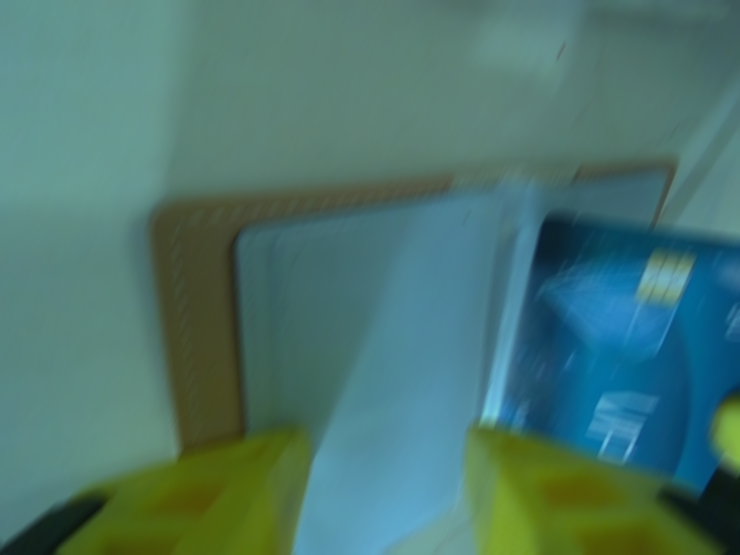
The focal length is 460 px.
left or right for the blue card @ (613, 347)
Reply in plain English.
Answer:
right
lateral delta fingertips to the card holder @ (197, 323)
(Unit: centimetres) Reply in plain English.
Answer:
Close to 2.9 cm left.
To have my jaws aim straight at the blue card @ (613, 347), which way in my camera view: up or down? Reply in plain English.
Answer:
Up, in the image.
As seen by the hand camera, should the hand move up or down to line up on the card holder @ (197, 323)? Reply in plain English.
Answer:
Direction: up.
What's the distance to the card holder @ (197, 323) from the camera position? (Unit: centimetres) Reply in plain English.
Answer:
It's about 7.3 cm away.
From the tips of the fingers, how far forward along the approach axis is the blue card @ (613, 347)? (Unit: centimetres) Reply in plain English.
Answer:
About 2.1 cm, forward only.
